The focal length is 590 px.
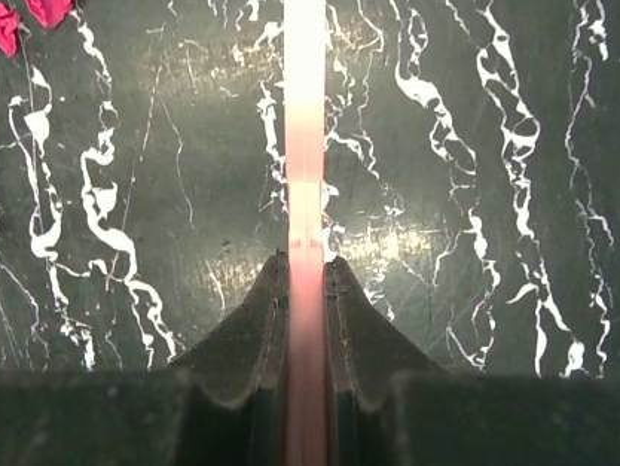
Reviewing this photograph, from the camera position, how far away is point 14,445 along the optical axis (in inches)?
1.25

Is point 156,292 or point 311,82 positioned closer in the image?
point 311,82

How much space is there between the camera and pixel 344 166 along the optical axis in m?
0.384

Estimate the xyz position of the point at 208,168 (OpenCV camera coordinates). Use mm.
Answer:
(-65, -42, 378)

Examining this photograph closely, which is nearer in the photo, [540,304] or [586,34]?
[586,34]

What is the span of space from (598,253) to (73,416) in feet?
1.423

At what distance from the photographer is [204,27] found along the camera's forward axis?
1.180 feet

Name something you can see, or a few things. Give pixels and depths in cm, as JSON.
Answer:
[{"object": "pink brush", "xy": [305, 55], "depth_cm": 13.1}]

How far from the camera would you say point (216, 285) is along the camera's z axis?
15.50 inches

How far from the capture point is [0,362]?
0.394 meters

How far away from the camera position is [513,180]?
0.393 metres

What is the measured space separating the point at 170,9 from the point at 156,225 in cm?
13.7

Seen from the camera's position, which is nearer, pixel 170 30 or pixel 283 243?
pixel 170 30

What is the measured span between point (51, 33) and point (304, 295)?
1.040ft

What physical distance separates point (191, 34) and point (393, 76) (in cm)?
13.2

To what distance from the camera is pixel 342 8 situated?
1.191 ft

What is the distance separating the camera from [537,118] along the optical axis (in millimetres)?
386

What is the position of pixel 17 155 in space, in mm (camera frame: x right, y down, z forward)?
(-186, -49, 367)
